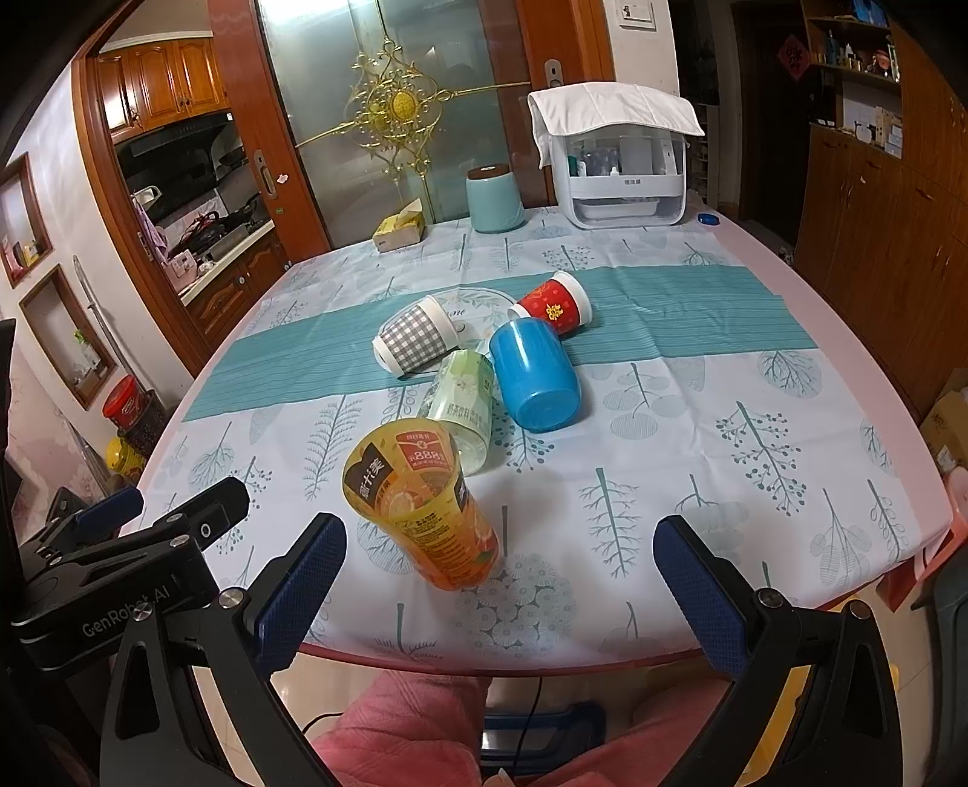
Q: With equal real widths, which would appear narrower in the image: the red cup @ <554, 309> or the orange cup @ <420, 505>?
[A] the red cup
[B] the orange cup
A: A
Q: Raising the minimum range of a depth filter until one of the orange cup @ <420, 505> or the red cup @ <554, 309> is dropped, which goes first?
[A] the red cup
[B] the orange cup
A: B
